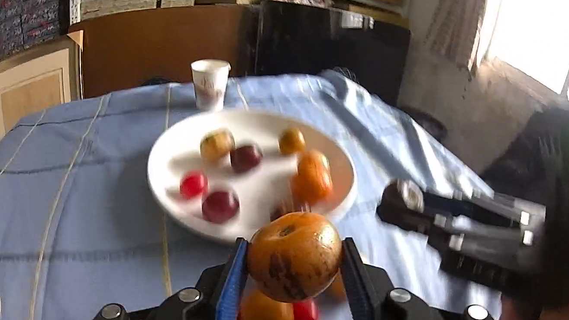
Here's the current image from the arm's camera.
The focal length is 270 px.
relative to the white plate near 159,171, is the spotted orange-brown fruit near 292,253 left or right in the picture?
right

Considering only the image's vertical axis, to reach the white plate near 159,171, which way does the spotted orange-brown fruit near 292,253 need to move?
up

i need to know: does the spotted orange-brown fruit near 292,253 go farther from the camera or closer to the camera when it's moved to the white plate near 159,171?
farther

With fingers that open to 9 cm, is the spotted orange-brown fruit near 292,253 narrow enough for the gripper to close around it? Yes or no?
yes

